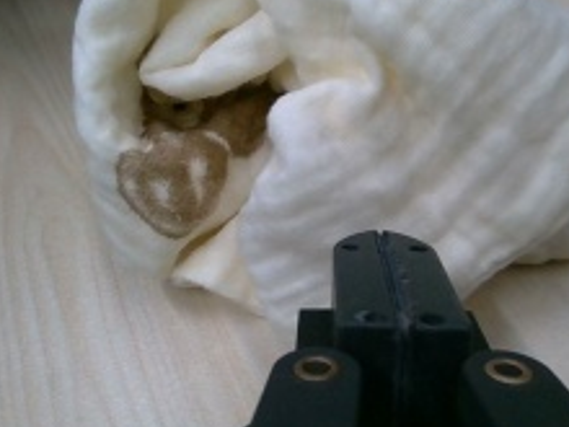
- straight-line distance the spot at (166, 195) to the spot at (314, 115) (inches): 1.5
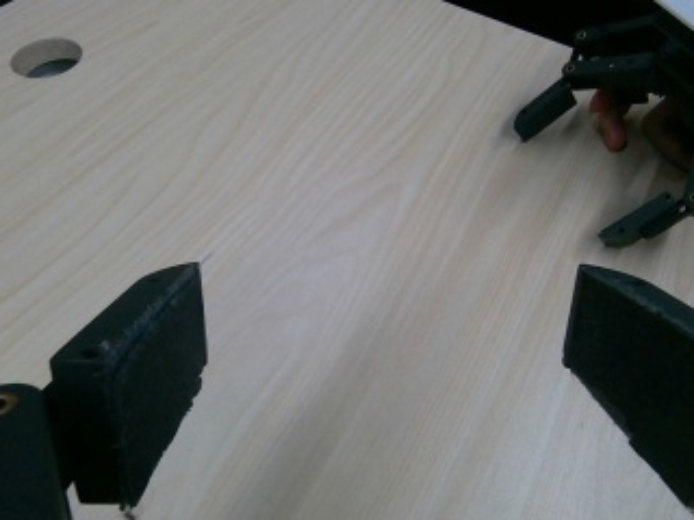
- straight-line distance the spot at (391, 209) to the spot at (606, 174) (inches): 5.8
